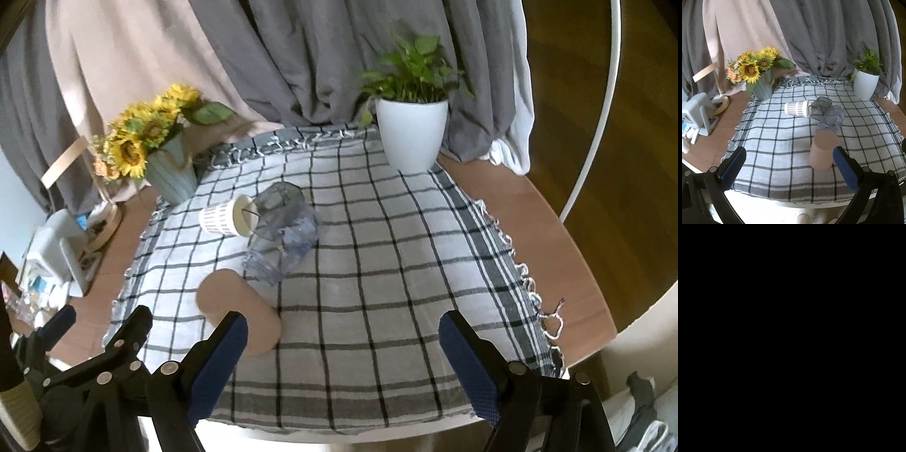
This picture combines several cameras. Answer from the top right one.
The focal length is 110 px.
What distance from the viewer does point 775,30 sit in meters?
0.474

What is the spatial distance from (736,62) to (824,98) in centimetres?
41.1

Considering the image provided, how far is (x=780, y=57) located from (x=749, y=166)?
55.2 centimetres

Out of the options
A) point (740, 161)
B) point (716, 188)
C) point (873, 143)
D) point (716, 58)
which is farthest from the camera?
point (716, 58)

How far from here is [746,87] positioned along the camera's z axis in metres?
0.450

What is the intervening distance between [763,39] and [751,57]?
0.204 metres

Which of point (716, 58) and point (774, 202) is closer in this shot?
point (774, 202)

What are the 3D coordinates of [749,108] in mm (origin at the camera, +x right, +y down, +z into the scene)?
(-234, -23, 522)

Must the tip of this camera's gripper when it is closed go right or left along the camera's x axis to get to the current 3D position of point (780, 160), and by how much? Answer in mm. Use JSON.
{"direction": "left", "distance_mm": 36}

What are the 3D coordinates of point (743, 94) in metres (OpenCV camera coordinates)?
(-0.349, -0.127, 0.668)

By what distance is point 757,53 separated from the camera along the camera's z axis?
0.402 meters

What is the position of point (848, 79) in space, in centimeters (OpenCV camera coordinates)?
(34.6, -21.2, 58.8)

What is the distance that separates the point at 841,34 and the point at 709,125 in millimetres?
800

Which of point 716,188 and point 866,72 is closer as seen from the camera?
point 716,188

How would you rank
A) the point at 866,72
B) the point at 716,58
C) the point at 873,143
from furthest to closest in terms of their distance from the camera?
the point at 716,58, the point at 866,72, the point at 873,143

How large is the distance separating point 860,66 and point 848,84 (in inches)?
8.39

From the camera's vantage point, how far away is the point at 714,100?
549 millimetres

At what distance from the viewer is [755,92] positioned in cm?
52.2

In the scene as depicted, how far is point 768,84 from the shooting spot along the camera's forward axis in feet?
1.686

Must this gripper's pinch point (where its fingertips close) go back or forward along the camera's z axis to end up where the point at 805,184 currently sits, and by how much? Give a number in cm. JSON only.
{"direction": "forward", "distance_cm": 10.3}

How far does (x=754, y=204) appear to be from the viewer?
0.197 metres

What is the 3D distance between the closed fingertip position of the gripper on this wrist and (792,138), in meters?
0.231

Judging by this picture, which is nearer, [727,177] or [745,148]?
[727,177]

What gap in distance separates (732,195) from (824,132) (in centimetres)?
34.0

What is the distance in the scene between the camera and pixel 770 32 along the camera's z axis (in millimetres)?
438

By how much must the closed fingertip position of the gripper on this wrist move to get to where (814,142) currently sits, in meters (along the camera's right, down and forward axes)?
(0.050, 0.025, 0.087)

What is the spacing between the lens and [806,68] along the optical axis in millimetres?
655
